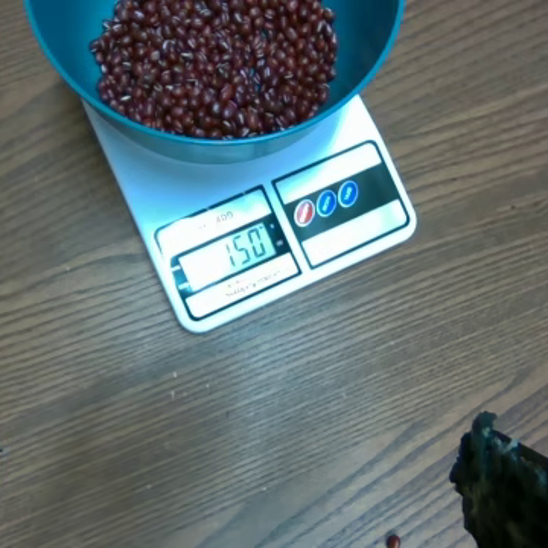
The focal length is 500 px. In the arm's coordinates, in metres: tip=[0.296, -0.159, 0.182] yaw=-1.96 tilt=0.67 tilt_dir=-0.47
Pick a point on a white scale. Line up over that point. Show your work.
White scale: at (254, 226)
Going straight down, the gripper lands at: (207, 403)
Gap right in the picture ≈ 0.024 m
Gap up in the picture ≈ 0.099 m
Picture right, in the arm's axes = (cos(yaw), sin(yaw)) = (cos(-1.96), sin(-1.96)) = (-0.379, -0.925)
Picture up, in the arm's axes = (-sin(yaw), cos(yaw)) = (0.925, -0.379)
Move = gap right * picture right + gap up * picture up = 0.024 * (-0.379, -0.925) + 0.099 * (0.925, -0.379) = (0.082, -0.060) m
New position = tip + move = (0.296, -0.159) + (0.082, -0.060) = (0.378, -0.219) m
Length of the move = sqrt(0.082^2 + (-0.060)^2) = 0.102 m
Lined up already (within 0.02 m)? 0.102 >= 0.02, so no
